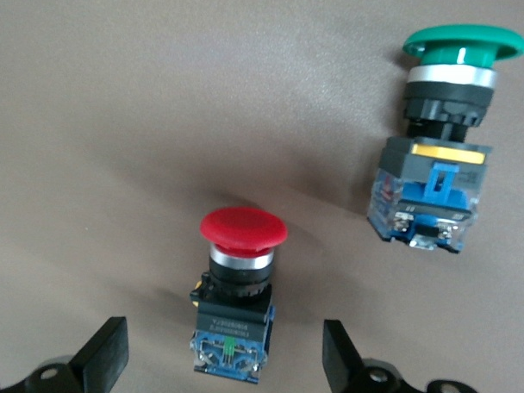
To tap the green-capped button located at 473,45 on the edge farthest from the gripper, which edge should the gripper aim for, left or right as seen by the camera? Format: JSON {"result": "right"}
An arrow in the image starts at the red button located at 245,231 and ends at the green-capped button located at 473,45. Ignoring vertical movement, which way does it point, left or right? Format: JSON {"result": "right"}
